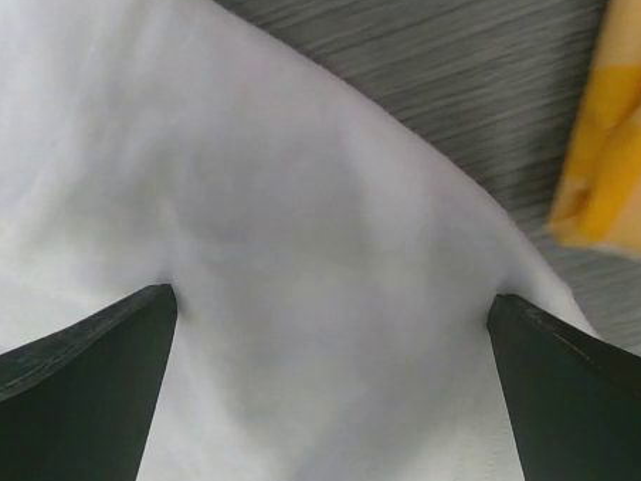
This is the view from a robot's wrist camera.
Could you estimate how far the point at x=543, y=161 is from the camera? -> 5.7 in
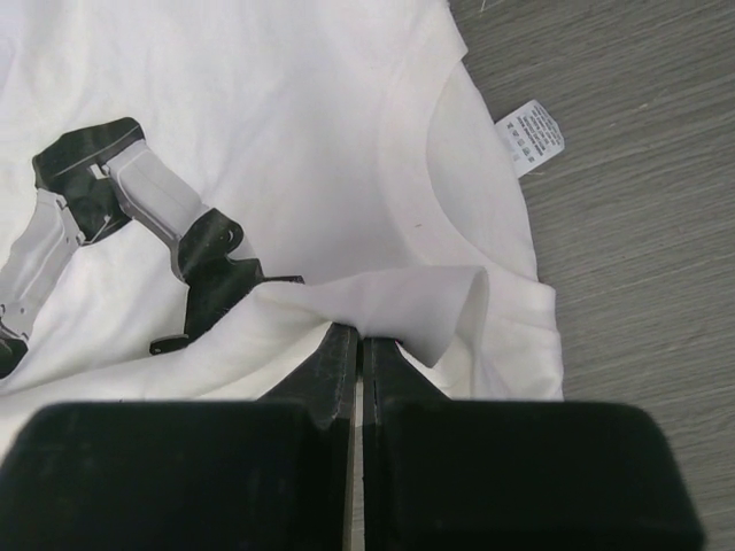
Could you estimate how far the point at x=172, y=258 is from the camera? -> 10.4 in
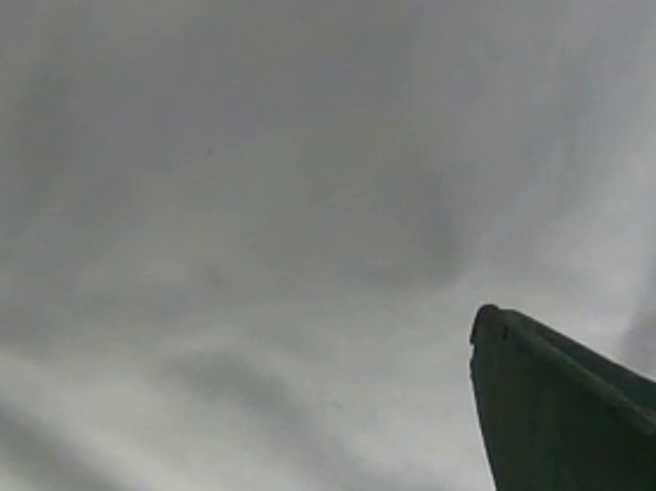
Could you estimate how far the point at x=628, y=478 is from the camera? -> 3.9 in
